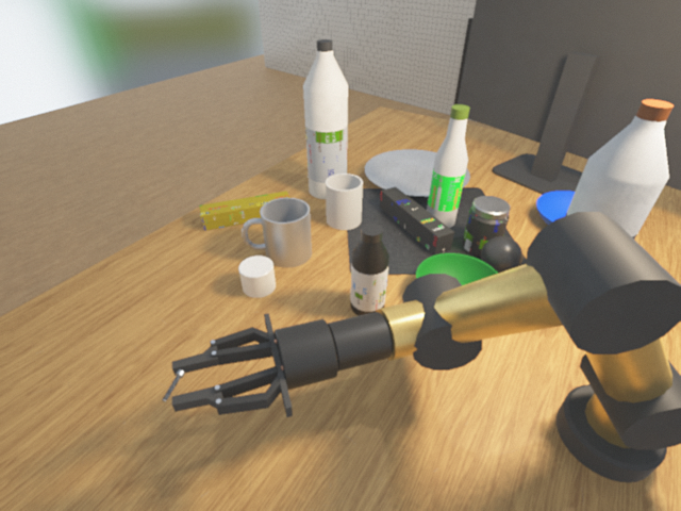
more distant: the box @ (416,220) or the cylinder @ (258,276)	The box
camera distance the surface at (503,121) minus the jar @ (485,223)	12.9 in
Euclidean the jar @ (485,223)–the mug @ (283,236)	13.6 in
